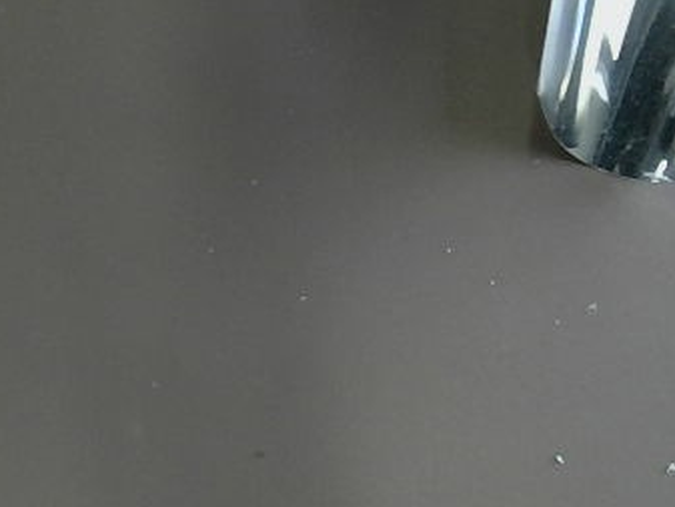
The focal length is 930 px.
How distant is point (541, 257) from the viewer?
0.320 meters

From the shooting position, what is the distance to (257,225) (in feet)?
1.075

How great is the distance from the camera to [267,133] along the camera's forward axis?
1.071 feet

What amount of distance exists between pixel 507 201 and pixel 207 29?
0.394 feet

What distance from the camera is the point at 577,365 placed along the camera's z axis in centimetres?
32.0

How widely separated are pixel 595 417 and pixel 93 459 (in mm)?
180

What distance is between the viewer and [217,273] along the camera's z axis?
0.330m

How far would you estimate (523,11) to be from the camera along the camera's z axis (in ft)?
1.043

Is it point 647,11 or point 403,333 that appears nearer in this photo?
point 647,11

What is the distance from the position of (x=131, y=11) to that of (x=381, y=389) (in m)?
0.158

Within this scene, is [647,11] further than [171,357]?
No

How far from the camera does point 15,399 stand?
1.105ft

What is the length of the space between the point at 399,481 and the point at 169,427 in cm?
8.4

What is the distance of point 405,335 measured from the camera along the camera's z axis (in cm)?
32.5

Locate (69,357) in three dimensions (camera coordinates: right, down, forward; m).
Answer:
(-0.095, 0.037, 0.335)

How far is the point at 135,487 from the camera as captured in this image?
33.4cm

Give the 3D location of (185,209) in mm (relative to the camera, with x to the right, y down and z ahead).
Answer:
(-53, -15, 330)

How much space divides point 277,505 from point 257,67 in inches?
6.11

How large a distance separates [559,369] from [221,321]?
0.396 feet

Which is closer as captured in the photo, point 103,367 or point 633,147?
point 633,147

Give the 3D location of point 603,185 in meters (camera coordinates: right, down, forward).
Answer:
(0.092, -0.024, 0.317)
